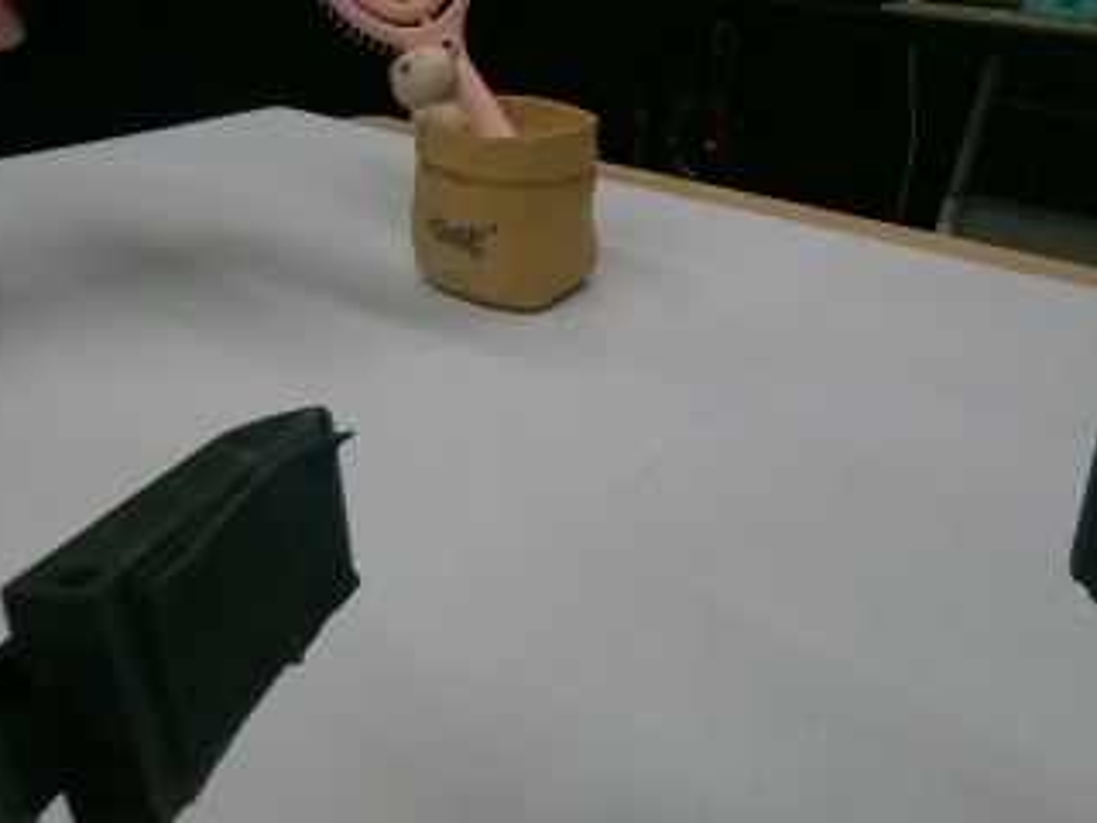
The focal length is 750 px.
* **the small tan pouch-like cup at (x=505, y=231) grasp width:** 0.08 m
